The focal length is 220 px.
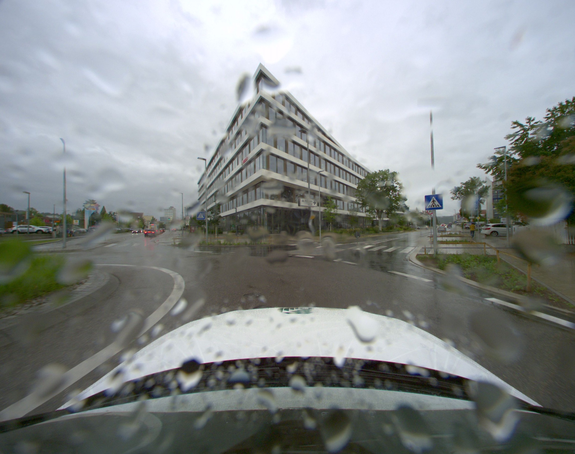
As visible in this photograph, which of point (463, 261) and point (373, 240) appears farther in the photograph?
point (373, 240)

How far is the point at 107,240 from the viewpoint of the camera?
86.5ft

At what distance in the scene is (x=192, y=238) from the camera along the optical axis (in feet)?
71.6

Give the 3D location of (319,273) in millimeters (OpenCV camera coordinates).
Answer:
(923, 1563, 7083)

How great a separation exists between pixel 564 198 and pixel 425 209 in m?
5.54

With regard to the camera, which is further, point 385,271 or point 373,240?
point 373,240

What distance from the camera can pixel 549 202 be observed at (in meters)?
10.1

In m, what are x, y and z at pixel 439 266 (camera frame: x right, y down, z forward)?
(5.55, 1.52, 8.05)

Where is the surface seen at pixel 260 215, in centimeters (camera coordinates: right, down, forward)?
(-548, -178, 3856)

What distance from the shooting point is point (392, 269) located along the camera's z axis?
779cm

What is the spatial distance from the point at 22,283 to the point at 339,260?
9394mm

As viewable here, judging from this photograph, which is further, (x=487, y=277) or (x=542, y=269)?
(x=542, y=269)

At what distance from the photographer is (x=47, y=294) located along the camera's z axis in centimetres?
426

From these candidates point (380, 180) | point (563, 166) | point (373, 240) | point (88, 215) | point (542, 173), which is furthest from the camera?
point (88, 215)

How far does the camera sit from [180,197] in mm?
19500

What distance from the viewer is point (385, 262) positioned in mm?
9330

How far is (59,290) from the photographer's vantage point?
4521 millimetres

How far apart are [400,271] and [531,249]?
1052 centimetres

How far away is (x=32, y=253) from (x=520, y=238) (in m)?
27.1

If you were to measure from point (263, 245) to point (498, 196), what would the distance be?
15.4 meters

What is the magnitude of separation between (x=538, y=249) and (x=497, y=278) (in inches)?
356

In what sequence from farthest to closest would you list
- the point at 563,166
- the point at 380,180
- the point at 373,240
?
the point at 380,180 → the point at 373,240 → the point at 563,166

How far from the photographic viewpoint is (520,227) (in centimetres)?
1680
